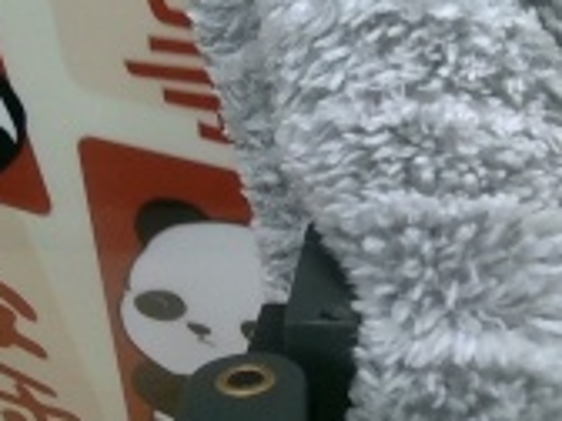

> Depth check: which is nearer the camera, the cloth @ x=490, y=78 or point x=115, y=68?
the cloth @ x=490, y=78
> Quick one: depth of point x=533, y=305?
7.0 cm
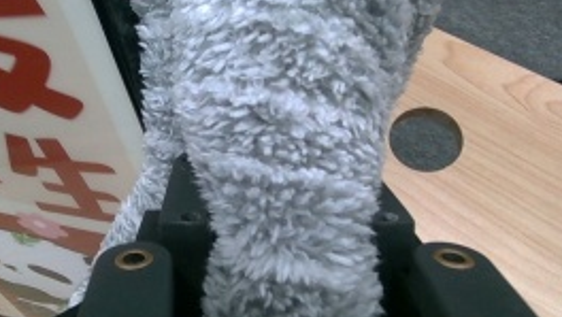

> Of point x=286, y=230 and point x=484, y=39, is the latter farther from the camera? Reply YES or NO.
YES
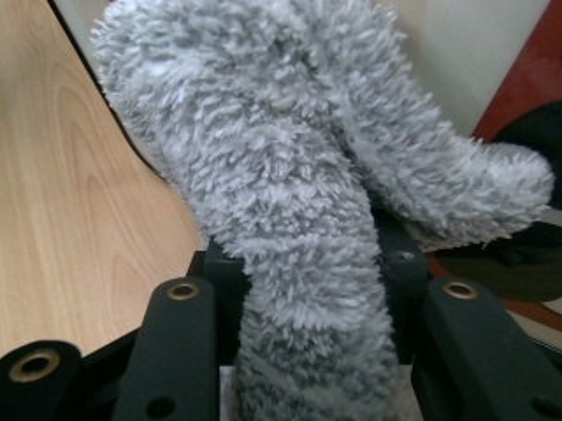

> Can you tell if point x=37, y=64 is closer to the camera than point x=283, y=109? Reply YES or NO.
NO
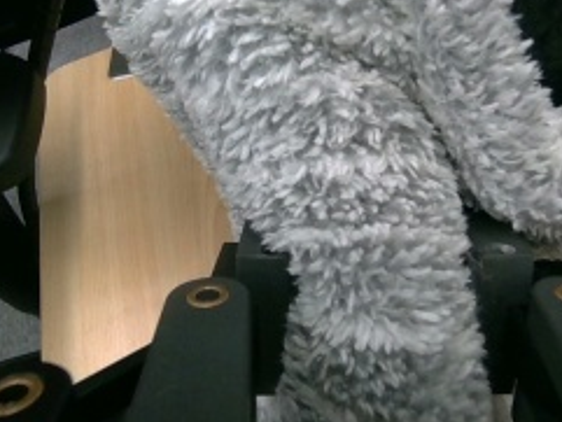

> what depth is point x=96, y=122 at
38.4 cm
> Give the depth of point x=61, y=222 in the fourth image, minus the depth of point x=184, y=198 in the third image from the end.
27.2 cm
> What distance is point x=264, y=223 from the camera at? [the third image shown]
7.6 cm
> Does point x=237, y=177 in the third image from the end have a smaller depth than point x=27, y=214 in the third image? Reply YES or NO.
YES
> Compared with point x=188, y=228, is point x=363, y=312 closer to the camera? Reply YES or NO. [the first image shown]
YES
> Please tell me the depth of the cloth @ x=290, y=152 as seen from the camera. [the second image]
7.6 cm
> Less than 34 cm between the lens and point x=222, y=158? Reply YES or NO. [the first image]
YES
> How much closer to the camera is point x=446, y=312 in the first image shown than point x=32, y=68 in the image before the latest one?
21.5 cm
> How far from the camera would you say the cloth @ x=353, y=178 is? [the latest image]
7.7 cm
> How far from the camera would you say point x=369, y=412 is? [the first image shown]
7.3 cm
